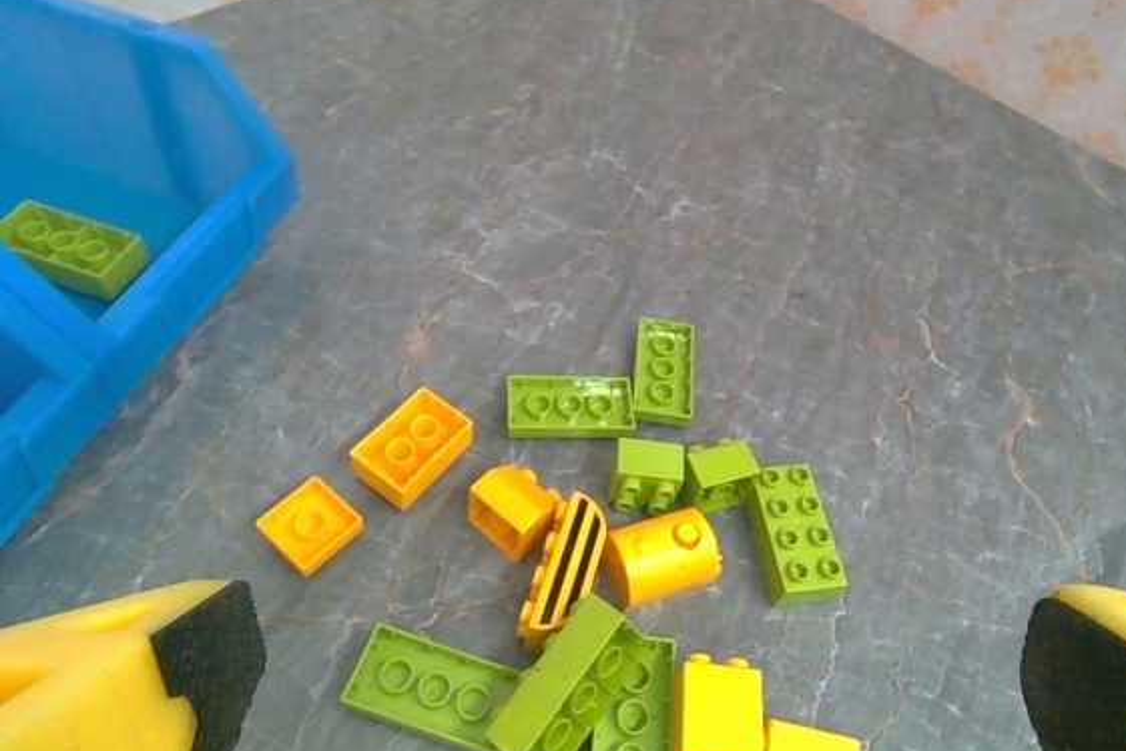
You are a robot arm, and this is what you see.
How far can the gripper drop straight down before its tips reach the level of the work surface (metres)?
Roughly 0.256 m
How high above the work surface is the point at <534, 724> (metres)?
Roughly 0.036 m
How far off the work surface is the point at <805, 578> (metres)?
Roughly 0.023 m
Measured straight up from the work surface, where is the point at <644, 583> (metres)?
Roughly 0.023 m
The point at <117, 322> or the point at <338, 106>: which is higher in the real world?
The point at <117, 322>
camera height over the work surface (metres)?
Roughly 0.348 m
